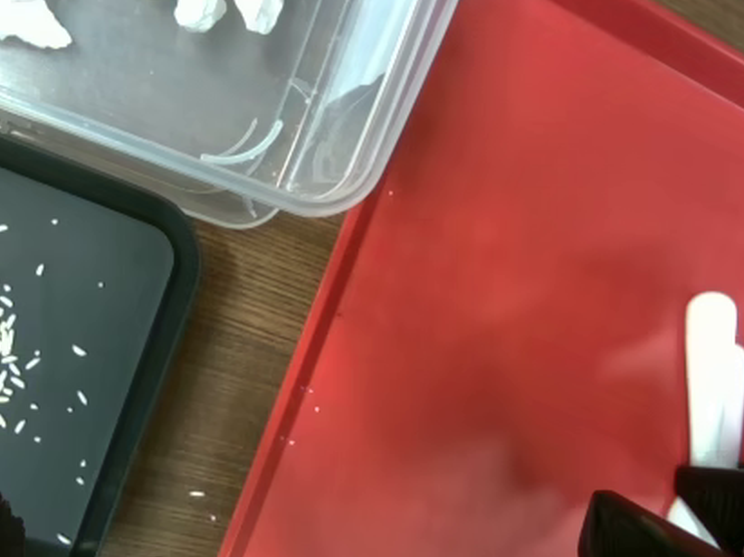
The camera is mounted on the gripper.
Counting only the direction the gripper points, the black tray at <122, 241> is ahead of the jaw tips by 16.7 cm.
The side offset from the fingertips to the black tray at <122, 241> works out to 7.6 cm to the left.
